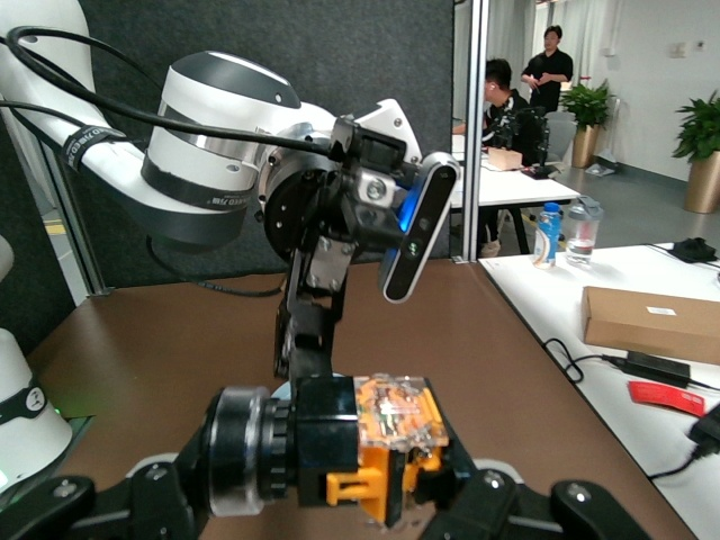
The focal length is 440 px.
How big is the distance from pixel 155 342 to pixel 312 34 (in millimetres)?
907

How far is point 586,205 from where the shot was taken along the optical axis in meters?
1.268

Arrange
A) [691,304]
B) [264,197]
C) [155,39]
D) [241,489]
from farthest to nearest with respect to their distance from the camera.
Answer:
1. [155,39]
2. [691,304]
3. [264,197]
4. [241,489]

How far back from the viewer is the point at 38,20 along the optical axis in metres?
0.370

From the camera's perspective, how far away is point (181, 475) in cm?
11.1

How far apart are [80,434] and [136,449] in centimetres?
12.9

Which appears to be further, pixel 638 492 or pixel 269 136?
pixel 638 492

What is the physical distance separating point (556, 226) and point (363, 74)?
2.320 feet

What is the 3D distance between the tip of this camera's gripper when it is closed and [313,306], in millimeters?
222

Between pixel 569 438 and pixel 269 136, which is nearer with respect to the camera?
pixel 269 136

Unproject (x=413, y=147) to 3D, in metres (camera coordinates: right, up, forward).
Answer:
(0.035, 0.086, 0.301)

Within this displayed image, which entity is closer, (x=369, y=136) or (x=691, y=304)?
(x=369, y=136)

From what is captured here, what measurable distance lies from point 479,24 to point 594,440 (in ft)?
3.265

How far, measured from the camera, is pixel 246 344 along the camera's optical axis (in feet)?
3.370

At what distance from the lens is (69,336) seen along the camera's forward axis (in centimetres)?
109.5

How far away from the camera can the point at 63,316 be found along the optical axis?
4.151ft

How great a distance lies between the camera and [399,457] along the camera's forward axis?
0.116m

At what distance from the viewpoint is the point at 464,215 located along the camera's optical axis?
4.373ft

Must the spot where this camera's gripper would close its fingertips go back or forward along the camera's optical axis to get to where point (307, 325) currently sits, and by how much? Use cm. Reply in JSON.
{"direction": "forward", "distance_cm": 21.3}

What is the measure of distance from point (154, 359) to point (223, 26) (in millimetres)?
884

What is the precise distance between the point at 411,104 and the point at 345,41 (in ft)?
0.816

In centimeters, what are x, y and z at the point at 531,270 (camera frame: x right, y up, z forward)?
(50.3, 0.5, 129.7)

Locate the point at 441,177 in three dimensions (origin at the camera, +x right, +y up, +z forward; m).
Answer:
(0.051, 0.062, 0.283)

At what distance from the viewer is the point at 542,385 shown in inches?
33.22

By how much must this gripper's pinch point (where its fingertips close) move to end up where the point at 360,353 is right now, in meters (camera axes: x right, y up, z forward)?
(0.005, -0.122, 0.806)

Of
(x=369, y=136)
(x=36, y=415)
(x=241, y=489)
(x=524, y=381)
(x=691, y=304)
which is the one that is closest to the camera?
(x=241, y=489)

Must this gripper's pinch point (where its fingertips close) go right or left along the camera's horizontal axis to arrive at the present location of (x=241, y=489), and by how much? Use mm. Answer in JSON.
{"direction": "left", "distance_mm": 20}
